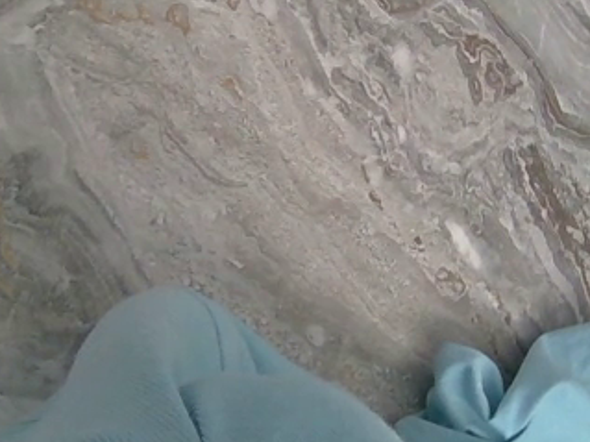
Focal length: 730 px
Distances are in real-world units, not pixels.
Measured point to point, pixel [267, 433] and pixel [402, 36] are 37.7 centimetres apart.
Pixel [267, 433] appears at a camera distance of 8.1 centimetres.
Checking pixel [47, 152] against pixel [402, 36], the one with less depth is pixel [47, 152].
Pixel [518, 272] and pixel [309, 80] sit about 16.8 centimetres from each other.
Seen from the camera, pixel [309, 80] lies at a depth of 38.4 centimetres.
